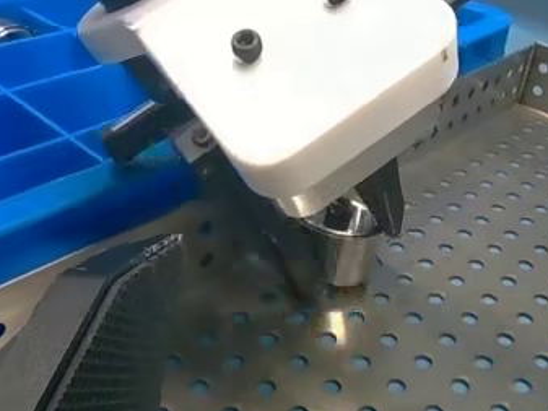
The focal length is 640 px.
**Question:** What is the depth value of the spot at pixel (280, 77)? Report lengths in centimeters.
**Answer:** I'd estimate 12.7 cm.

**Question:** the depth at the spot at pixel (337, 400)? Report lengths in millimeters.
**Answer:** About 206 mm.

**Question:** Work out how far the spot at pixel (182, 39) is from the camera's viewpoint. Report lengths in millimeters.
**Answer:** The depth is 139 mm.

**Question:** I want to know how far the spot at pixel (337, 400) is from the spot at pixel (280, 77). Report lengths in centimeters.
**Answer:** Around 12.0 cm, point to point.

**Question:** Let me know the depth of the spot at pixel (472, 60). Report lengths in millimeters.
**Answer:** Its depth is about 342 mm.

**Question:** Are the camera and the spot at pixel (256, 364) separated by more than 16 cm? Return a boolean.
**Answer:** True

